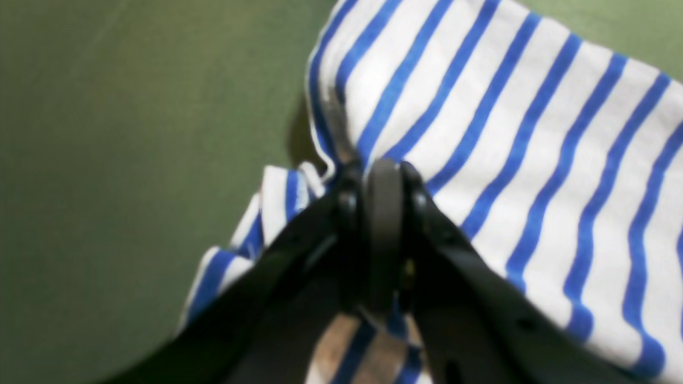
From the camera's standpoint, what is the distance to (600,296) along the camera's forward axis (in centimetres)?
11.5

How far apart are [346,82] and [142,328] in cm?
11.3

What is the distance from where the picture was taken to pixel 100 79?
162mm

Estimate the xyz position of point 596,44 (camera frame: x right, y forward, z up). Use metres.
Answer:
(0.103, 0.140, 0.060)

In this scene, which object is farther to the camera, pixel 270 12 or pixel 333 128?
pixel 270 12

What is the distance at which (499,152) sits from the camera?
0.133 metres

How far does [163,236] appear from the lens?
0.141 metres

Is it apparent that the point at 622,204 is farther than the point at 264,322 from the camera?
Yes

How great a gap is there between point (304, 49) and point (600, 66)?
122mm

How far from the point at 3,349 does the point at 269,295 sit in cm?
12.9

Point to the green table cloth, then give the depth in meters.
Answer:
(106,130), 0.155 meters

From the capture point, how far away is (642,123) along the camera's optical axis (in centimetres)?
13.3

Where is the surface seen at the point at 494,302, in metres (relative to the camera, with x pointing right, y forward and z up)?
(0.028, 0.063, -0.020)

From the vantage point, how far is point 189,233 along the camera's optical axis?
0.141 metres

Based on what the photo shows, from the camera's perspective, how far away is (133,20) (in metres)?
0.170

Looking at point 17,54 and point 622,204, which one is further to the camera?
point 17,54

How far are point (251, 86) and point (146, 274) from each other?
84mm

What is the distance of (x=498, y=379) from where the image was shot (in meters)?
0.056
